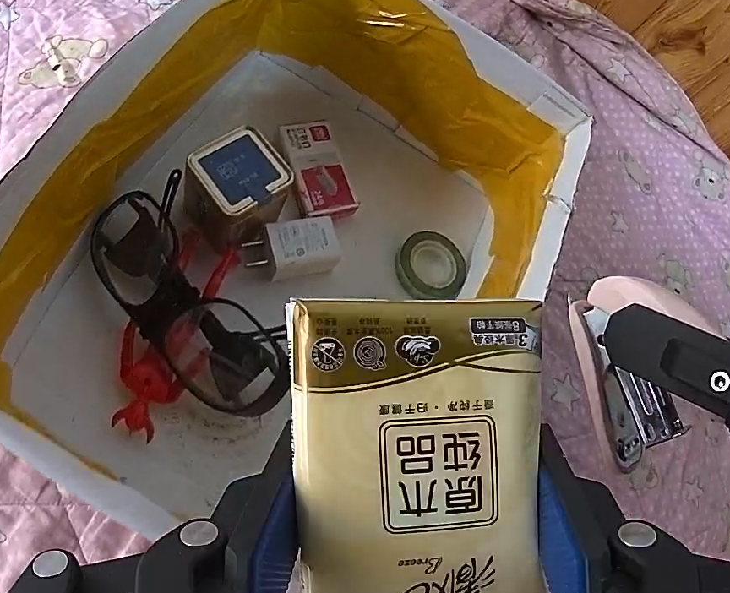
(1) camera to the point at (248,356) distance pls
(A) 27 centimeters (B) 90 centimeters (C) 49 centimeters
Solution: A
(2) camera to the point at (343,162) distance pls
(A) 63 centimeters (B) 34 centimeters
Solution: B
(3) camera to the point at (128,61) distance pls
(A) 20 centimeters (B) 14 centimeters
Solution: A
